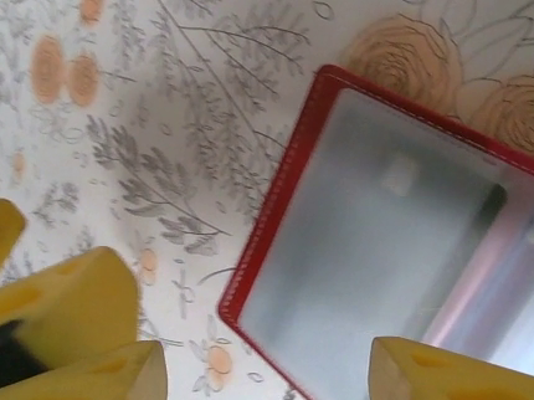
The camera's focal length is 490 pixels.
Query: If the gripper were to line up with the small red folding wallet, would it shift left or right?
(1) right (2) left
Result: (1) right
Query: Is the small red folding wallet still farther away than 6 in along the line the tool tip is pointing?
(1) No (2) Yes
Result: (1) No
